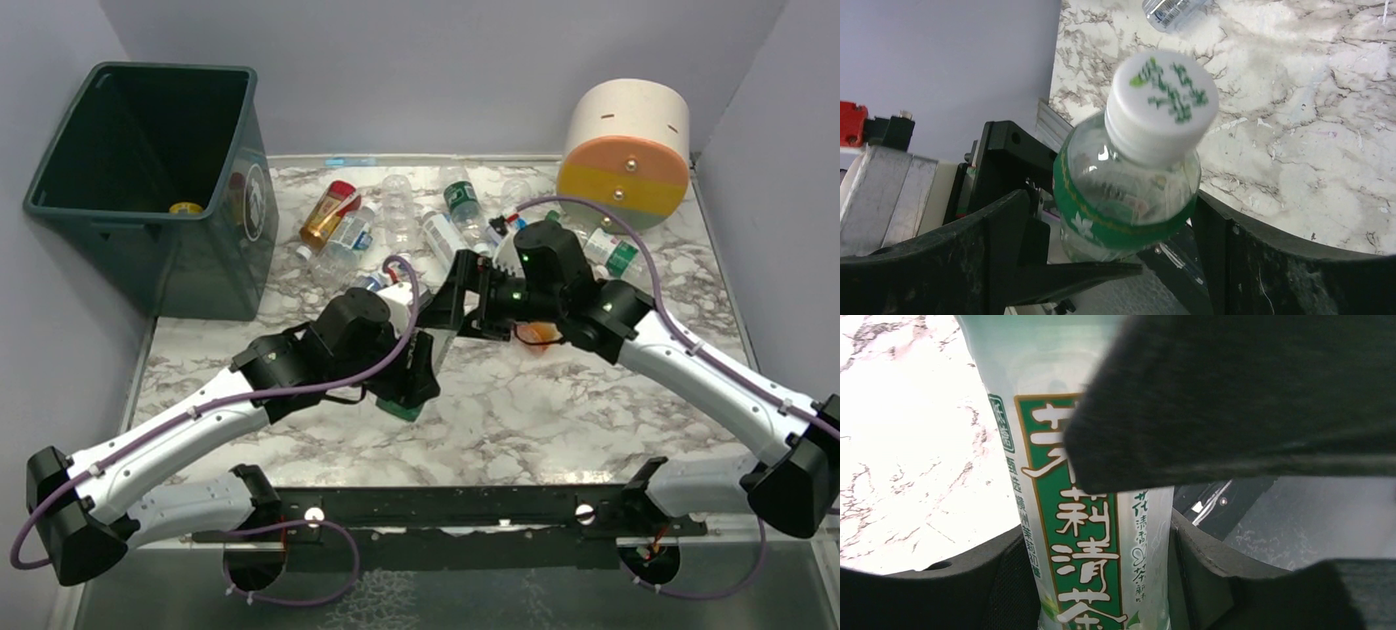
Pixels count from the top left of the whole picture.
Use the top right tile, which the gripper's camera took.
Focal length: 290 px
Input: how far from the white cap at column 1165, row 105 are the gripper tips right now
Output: 0.083 meters, roughly.
